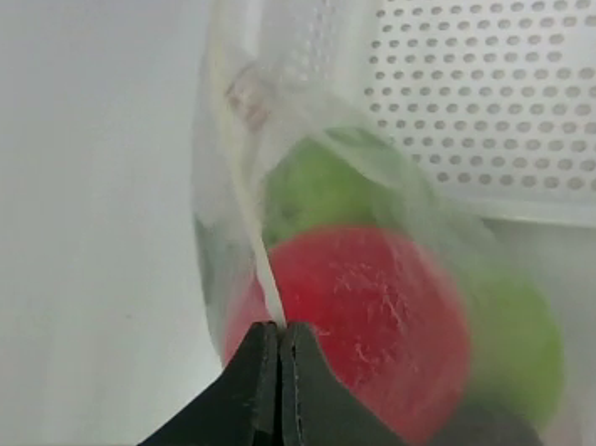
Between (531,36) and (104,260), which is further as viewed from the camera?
(104,260)

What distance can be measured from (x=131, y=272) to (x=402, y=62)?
0.759 feet

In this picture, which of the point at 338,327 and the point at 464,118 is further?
the point at 464,118

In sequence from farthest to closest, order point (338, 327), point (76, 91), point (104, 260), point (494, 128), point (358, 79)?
point (76, 91) → point (104, 260) → point (358, 79) → point (494, 128) → point (338, 327)

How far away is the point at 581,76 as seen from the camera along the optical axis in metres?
0.375

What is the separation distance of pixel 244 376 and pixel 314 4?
1.108 feet

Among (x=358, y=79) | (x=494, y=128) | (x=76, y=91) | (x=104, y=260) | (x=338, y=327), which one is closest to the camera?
(x=338, y=327)

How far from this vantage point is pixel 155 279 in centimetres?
45.2

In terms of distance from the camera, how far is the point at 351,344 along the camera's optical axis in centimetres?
18.6

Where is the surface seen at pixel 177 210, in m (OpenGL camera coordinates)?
(-0.085, 0.008, -0.459)

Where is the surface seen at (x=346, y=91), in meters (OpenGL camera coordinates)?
(0.031, 0.084, -0.425)

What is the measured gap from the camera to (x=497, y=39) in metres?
0.398

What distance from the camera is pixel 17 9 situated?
22.37 inches

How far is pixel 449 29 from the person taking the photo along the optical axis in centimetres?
40.8

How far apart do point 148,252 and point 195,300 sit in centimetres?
5.4

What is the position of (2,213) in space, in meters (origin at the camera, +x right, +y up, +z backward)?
(-0.239, 0.007, -0.521)

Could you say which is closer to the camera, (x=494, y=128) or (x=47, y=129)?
(x=494, y=128)

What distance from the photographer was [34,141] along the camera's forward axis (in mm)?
525

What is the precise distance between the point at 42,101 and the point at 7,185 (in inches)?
2.92

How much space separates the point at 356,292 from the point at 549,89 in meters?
0.244

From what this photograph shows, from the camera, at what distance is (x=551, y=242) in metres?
0.363

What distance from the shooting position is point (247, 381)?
106mm

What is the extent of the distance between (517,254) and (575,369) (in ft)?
0.224
